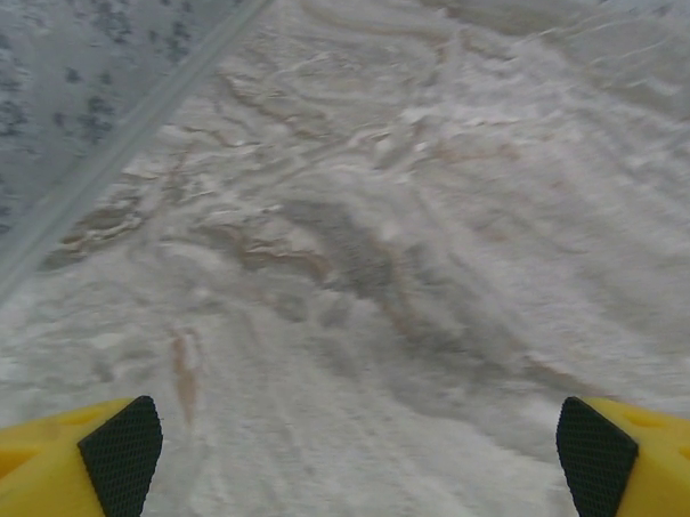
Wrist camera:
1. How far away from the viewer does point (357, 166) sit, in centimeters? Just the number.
30.2
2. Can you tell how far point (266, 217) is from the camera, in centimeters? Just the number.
28.0
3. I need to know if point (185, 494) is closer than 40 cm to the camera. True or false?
true
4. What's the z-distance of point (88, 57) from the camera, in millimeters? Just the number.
334
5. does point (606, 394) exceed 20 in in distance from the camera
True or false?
false
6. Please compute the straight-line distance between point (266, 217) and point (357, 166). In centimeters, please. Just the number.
7.2
